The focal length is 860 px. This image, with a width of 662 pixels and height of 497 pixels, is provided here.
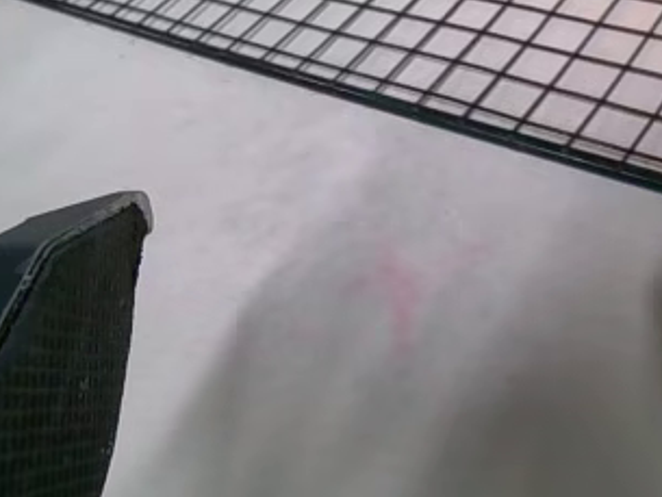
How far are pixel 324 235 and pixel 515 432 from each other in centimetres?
5.9

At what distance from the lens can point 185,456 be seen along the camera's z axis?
0.498 feet

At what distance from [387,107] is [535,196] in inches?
1.79

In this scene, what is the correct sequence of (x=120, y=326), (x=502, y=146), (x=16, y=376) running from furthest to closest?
(x=502, y=146), (x=120, y=326), (x=16, y=376)

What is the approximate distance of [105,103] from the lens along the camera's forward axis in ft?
0.751

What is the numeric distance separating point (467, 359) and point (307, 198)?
55mm

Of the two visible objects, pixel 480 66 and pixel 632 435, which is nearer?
pixel 632 435

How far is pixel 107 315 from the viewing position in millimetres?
90

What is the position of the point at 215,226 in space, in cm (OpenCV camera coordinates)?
(-2.5, -0.5, 18.5)

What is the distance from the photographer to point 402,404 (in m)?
0.145

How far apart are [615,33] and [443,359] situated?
0.089 m

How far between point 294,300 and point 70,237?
0.087m

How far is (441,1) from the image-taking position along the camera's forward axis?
214mm

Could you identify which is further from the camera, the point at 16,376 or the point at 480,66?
the point at 480,66

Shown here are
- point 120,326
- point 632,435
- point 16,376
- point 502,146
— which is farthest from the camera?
point 502,146

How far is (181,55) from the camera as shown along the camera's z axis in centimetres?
23.4

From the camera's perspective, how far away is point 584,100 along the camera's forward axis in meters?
0.176

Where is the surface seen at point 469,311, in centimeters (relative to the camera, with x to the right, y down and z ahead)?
(2.5, 1.1, 15.2)

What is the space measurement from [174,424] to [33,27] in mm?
166

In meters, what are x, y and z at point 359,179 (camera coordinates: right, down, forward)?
(0.006, -0.015, 0.181)

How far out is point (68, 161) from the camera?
0.217m

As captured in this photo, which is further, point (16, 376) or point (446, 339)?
point (446, 339)

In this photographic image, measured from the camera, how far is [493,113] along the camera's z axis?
0.181 m
